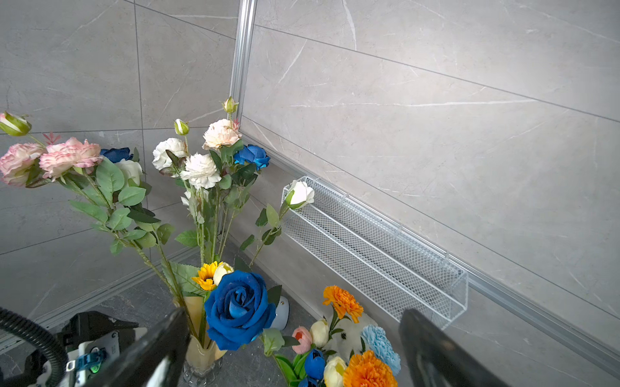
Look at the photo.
What depth would a depth sensor at the camera report for the pale blue carnation at (x=381, y=348) (centimeters)? Round it. Just the number.
34
how far the blue tulip at (x=315, y=363) from pixel (x=207, y=160)
Give it in centimeters. Round it. Just the number.
37
If I'm looking through this camera, how far away is pixel (x=507, y=281) (centimeters)? Round it. Just the number.
44
Estimate the distance from the camera to the blue tulip at (x=315, y=363). Give it in centimeters. Round it. Just the number.
33
Q: distance between the pale blue carnation at (x=381, y=348) and pixel (x=507, y=281) (centimeters)? Round it. Just the number.
32
Say which is more distant from the camera: pixel (x=455, y=55) or the big blue rose at (x=240, y=308).
pixel (x=455, y=55)
